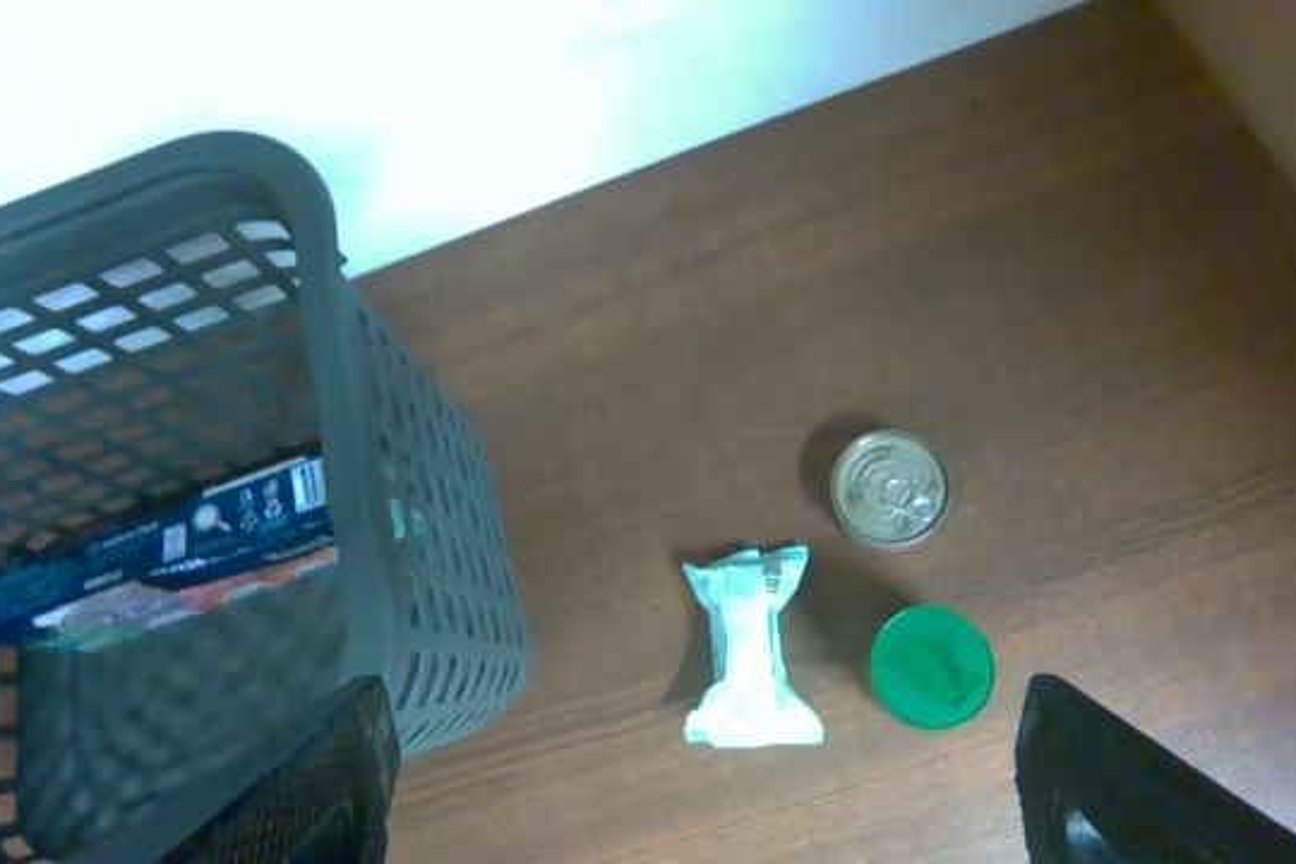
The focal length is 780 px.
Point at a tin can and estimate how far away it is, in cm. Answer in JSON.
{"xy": [891, 493], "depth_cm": 50.1}
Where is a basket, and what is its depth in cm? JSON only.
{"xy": [176, 351], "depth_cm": 44.5}
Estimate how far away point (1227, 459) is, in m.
0.507
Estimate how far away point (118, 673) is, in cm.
54.3
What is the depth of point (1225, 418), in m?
0.516
